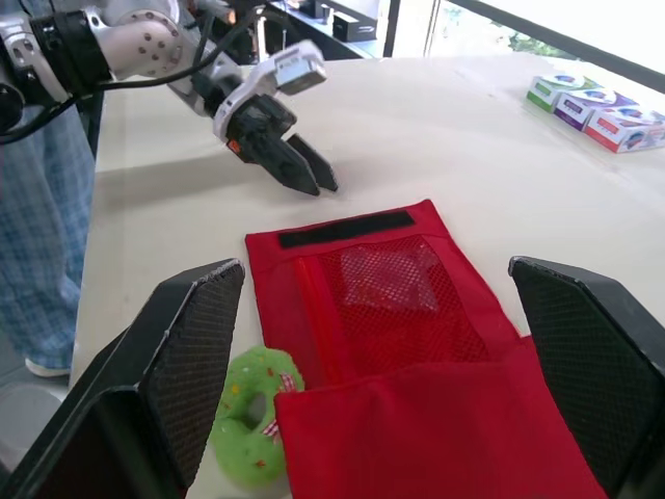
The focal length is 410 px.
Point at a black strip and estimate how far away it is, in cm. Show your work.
Location: (347, 229)
Opposite edges: (280, 241), (411, 217)
Size in the image = √((411 - 280)² + (241 - 217)²) = 133 px
Real size ≈ 12.5 cm
Depth = focal length · real size / size in the image = 410 · 12.5 / 133 = 38.5 cm
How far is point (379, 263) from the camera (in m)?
0.334
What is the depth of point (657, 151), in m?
0.518
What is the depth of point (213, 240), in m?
0.358
